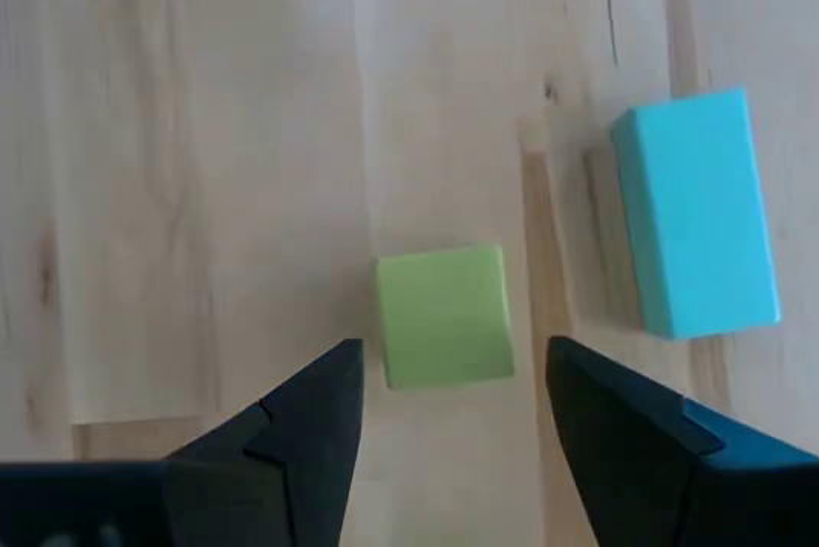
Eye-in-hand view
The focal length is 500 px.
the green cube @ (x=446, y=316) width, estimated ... 30 millimeters
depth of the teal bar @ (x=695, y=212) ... 129 millimeters
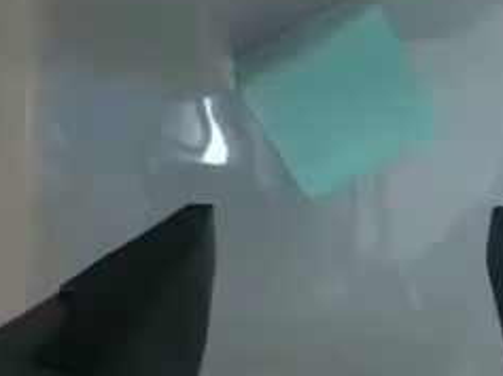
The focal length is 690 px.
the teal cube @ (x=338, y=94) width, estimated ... 29 millimeters
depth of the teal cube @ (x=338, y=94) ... 128 millimeters
